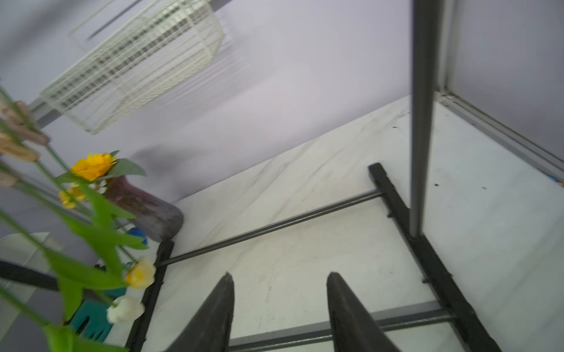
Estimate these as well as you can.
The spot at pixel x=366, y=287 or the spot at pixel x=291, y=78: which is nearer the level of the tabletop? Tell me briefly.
It's the spot at pixel x=366, y=287.
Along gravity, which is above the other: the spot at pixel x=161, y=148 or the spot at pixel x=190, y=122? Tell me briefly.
The spot at pixel x=190, y=122 is higher.
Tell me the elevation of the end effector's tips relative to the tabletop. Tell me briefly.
The tips are 27.1 centimeters up.
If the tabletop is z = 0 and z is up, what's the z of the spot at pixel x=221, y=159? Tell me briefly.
It's 5.6 centimeters up.
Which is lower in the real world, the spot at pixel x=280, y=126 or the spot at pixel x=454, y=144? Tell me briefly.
It's the spot at pixel x=454, y=144.
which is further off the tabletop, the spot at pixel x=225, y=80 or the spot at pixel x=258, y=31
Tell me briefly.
The spot at pixel x=258, y=31 is higher.
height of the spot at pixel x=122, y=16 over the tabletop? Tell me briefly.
Its height is 42.1 centimeters.
